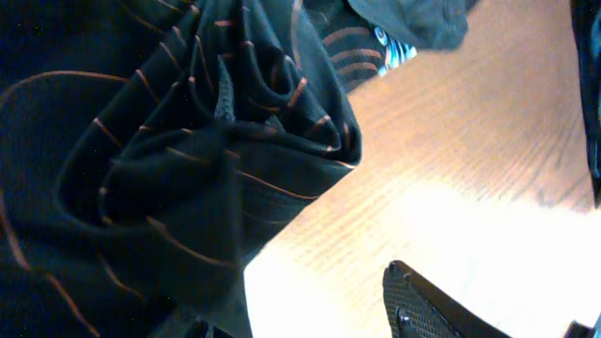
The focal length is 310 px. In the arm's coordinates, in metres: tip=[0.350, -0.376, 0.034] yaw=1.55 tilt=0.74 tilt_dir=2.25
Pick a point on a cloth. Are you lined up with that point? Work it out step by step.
Cloth: at (141, 108)
Spot straight below the gripper: (244, 247)
Offset right in the image ≈ -0.040 m
Offset up in the image ≈ 0.052 m
Image right, in the arm's axes = (cos(yaw), sin(yaw)) = (cos(1.55), sin(1.55)) = (0.021, 1.000)
Image up, in the arm's axes = (-sin(yaw), cos(yaw)) = (-1.000, 0.021)
Move = offset right × image right + offset up × image up = -0.040 × (0.021, 1.000) + 0.052 × (-1.000, 0.021) = (-0.053, -0.039) m
New position = tip + move = (0.350, -0.376) + (-0.053, -0.039) = (0.297, -0.415) m
Length of the move = √((-0.053)² + (-0.039)²) = 0.066 m
Lined up (within 0.02 m)? 0.066 ≥ 0.02, so no
